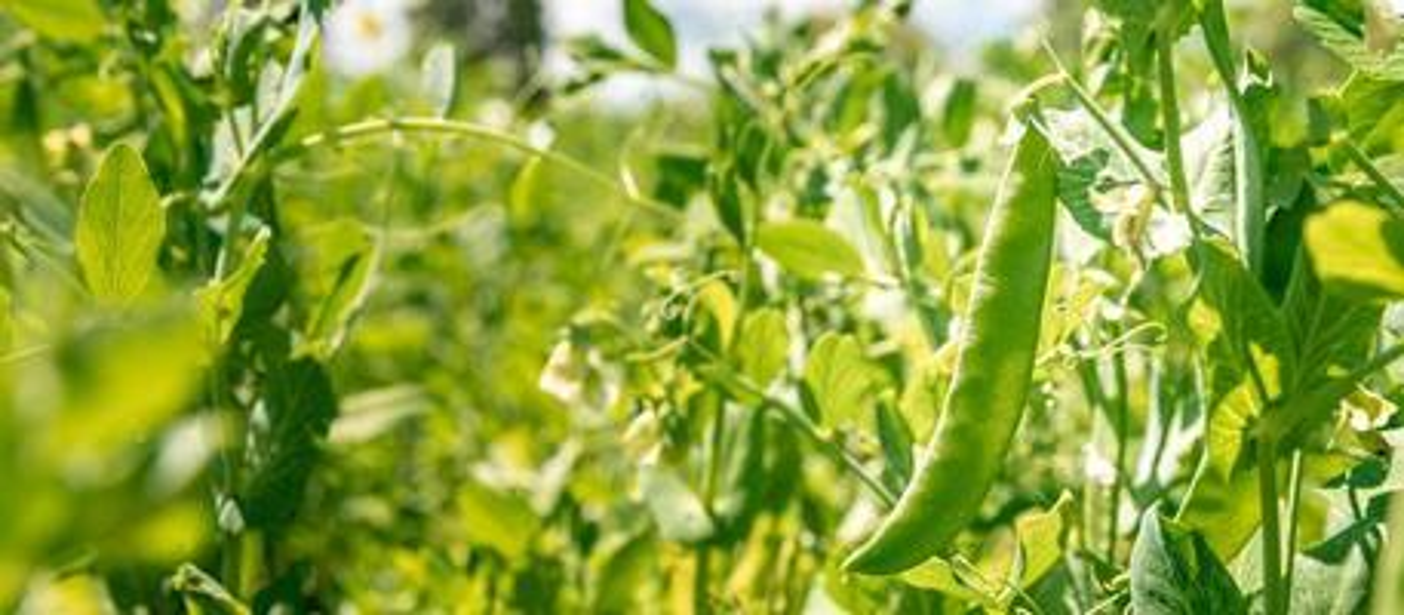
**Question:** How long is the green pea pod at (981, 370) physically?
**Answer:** Approx. 0.081 m

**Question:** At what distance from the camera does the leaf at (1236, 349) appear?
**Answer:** Approx. 0.476 m

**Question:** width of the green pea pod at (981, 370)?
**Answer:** Approx. 0.013 m

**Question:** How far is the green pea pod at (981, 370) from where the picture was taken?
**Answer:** Approx. 0.496 m

